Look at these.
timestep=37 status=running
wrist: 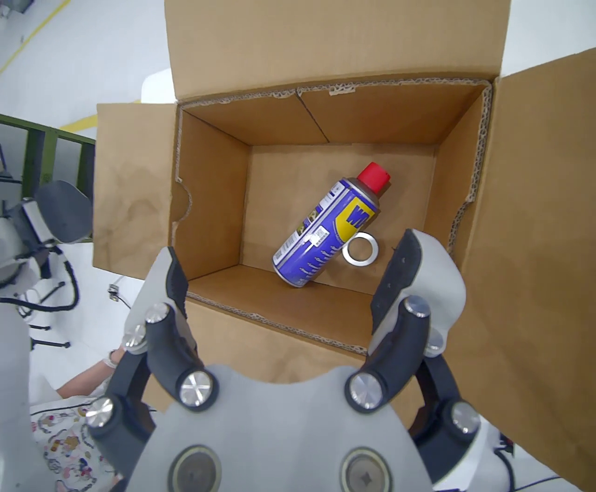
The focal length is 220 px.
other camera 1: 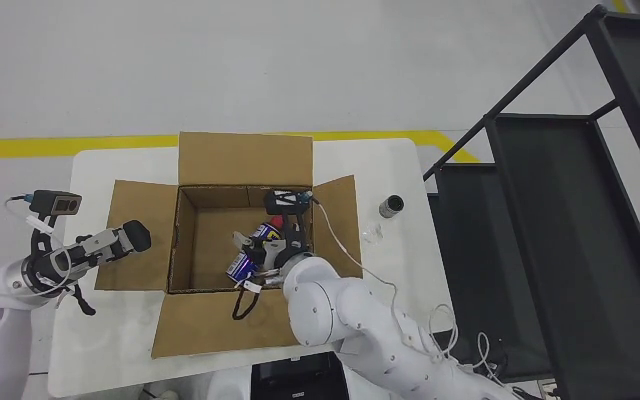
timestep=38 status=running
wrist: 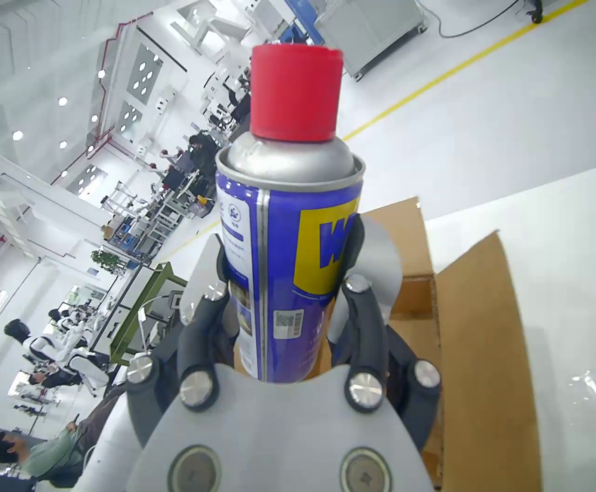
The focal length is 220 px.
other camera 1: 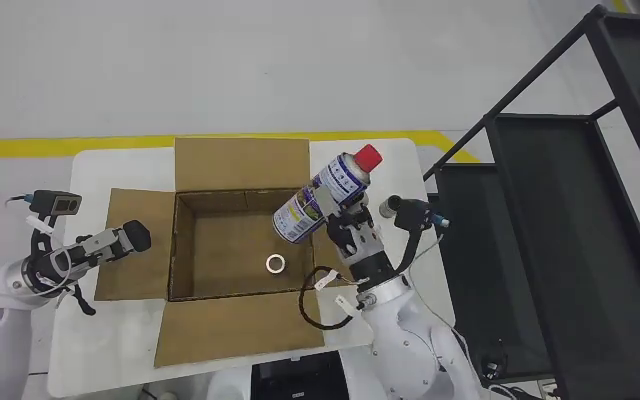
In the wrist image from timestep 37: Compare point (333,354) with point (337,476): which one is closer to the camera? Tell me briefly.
point (337,476)
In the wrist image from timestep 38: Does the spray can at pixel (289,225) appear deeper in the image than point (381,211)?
no
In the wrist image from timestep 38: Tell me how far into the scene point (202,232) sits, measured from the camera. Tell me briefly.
Roughly 464.5 centimeters from the viewpoint.
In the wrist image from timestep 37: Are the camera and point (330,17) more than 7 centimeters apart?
yes
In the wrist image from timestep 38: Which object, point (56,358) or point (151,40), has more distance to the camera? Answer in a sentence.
Point (151,40) lies farther out.
